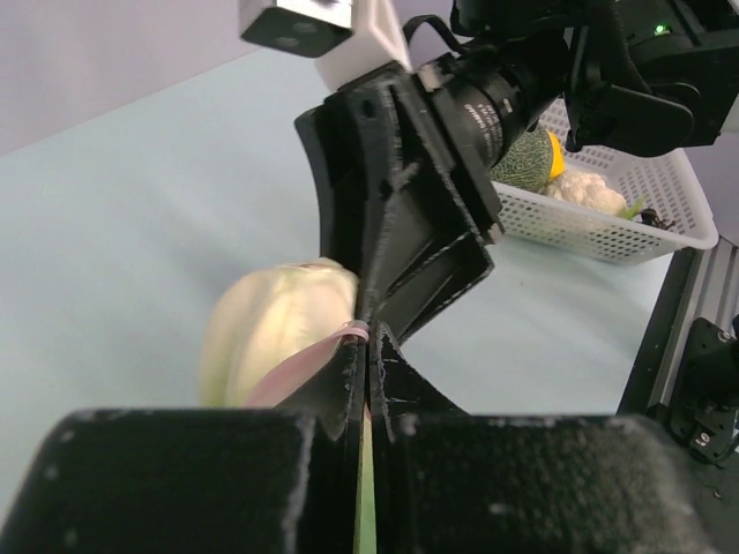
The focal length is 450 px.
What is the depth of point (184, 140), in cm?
56.0
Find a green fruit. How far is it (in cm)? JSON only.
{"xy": [524, 167], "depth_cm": 53.7}
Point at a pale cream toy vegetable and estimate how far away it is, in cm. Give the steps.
Position in the image: (579, 187)
Endpoints: (553, 179), (625, 201)
Apparent size = √((625 − 553)² + (201 − 179)²) = 75 px
Actual size ≈ 9.1 cm
Depth = focal length × actual size ÷ apparent size = 450 × 9.1 ÷ 75 = 54.6 cm
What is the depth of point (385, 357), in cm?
11.3
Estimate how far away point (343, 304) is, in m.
0.184
